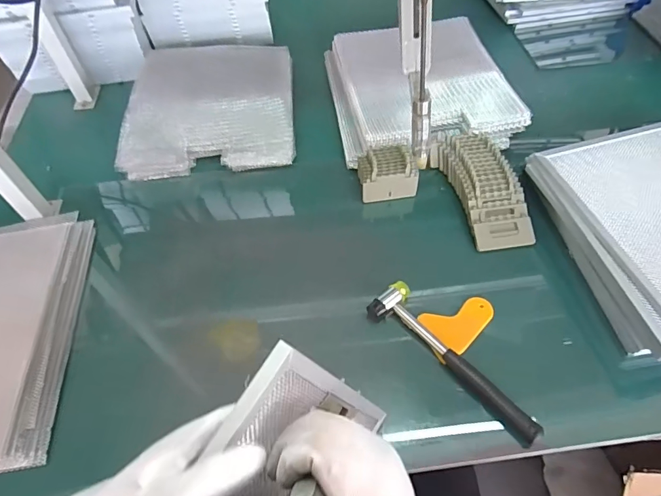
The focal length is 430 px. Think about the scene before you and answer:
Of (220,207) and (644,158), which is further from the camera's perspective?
(220,207)

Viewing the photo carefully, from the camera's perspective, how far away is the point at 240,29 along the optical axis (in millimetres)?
943

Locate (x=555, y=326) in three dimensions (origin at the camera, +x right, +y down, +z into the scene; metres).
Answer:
(0.536, 0.188, 1.010)

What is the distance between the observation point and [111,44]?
2.757ft

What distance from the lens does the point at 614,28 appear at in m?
1.003

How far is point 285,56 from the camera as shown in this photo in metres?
0.843

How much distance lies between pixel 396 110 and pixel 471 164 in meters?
0.169

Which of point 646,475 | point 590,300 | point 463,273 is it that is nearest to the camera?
point 590,300

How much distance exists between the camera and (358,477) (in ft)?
0.772

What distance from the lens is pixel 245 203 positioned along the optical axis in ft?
4.442

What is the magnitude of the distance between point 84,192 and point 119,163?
1.355 ft

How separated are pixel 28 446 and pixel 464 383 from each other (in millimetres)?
496

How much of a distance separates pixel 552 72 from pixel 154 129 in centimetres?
78.3

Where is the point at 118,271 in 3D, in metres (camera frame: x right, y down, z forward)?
(-0.529, 0.060, 1.095)

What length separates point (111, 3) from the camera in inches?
31.54

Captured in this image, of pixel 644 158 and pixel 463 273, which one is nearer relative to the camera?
pixel 644 158

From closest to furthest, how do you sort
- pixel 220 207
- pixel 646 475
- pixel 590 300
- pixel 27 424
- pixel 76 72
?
pixel 27 424 < pixel 590 300 < pixel 646 475 < pixel 76 72 < pixel 220 207

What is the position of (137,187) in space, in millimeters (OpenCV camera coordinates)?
(-481, -150, 1101)

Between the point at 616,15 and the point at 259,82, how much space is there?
0.826m

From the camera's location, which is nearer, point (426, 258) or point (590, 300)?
point (590, 300)

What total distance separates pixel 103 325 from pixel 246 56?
0.656m

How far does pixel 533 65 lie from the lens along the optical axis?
0.915m

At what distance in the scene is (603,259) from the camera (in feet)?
1.792
